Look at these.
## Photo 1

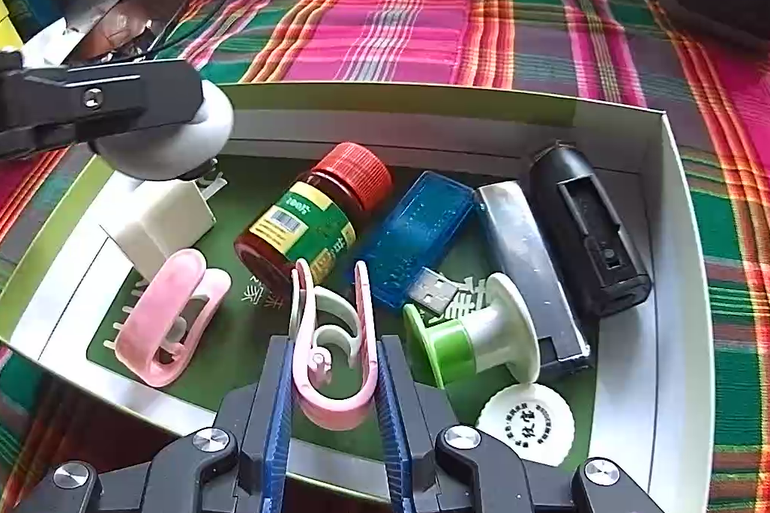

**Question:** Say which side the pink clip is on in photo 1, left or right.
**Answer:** Left

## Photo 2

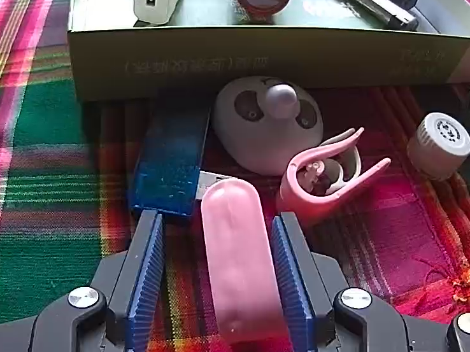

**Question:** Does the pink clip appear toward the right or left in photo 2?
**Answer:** Right

